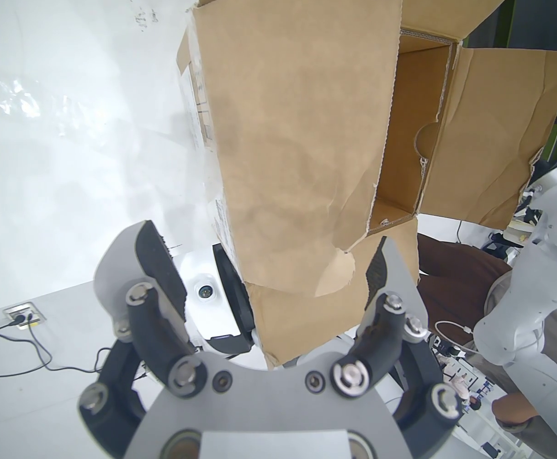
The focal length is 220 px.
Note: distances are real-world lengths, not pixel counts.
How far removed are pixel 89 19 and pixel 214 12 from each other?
0.786 feet

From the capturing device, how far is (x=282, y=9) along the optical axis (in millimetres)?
97

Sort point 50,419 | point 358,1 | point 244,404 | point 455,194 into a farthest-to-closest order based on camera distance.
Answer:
point 50,419 → point 455,194 → point 358,1 → point 244,404

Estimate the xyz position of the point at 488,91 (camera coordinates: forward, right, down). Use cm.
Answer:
(24.0, 24.8, -16.2)

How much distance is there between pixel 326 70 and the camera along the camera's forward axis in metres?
0.114

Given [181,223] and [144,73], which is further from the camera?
[181,223]

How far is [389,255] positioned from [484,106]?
0.287 meters

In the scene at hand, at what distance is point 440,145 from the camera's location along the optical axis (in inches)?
11.75

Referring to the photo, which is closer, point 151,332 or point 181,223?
point 151,332

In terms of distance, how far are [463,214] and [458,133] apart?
112 millimetres

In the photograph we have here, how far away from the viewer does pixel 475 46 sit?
0.742 metres

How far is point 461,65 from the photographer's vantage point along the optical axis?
24.6 cm

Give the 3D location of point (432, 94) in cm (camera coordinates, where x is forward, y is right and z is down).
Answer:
(28.0, 20.4, -17.9)

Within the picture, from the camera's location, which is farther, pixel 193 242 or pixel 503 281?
pixel 503 281

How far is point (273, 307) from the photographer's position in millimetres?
256

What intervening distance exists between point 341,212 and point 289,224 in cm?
3.9

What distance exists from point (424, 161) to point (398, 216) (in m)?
0.087

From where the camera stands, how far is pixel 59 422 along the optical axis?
1024 mm

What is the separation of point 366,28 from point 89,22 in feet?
0.952

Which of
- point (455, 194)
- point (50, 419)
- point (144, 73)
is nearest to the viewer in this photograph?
point (144, 73)

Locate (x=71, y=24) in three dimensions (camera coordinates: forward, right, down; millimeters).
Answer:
(192, -219, -218)

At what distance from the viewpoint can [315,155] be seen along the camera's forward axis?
0.443 ft

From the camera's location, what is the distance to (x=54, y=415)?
39.30 inches
